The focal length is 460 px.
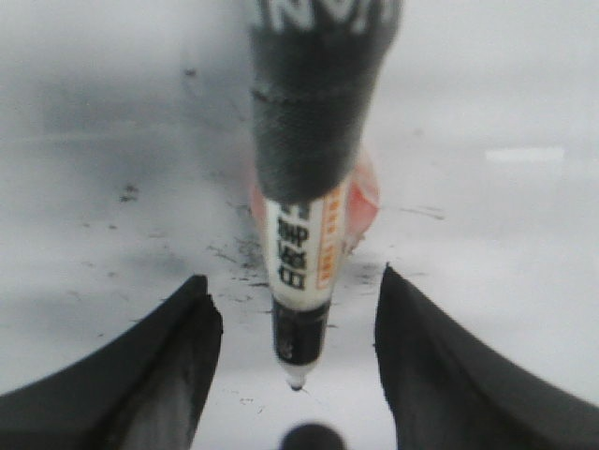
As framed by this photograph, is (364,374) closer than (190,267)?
No

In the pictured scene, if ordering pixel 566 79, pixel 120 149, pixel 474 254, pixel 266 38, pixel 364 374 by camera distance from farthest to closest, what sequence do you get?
pixel 364 374 > pixel 474 254 > pixel 120 149 > pixel 566 79 > pixel 266 38

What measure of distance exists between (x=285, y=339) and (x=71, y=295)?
0.09m

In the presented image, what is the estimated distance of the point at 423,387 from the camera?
91mm

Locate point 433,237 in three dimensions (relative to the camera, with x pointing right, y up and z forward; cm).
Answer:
(3.6, -0.9, 12.5)

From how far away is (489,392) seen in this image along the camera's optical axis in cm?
6.9

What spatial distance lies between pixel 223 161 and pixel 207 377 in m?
0.05

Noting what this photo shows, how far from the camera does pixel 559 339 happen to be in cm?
16.0

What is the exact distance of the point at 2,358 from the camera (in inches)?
7.84

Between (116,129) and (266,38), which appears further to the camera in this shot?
(116,129)

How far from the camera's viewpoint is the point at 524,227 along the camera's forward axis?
0.12 metres

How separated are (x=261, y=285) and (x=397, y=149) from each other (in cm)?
6.8

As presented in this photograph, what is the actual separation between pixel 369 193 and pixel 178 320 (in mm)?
52

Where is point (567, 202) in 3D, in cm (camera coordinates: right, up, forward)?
(6.4, 0.1, 11.2)

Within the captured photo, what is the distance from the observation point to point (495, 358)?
7.9 centimetres

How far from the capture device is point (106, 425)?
0.06 metres

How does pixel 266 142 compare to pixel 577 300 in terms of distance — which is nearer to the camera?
pixel 266 142

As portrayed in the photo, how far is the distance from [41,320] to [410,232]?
0.456 feet

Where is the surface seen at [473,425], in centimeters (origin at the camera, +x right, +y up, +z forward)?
(2.6, -3.4, 7.1)

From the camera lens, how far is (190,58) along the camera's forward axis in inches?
3.47

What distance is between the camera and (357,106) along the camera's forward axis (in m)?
0.08

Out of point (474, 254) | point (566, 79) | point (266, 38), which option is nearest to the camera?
point (266, 38)

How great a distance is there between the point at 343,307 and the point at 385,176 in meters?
0.06
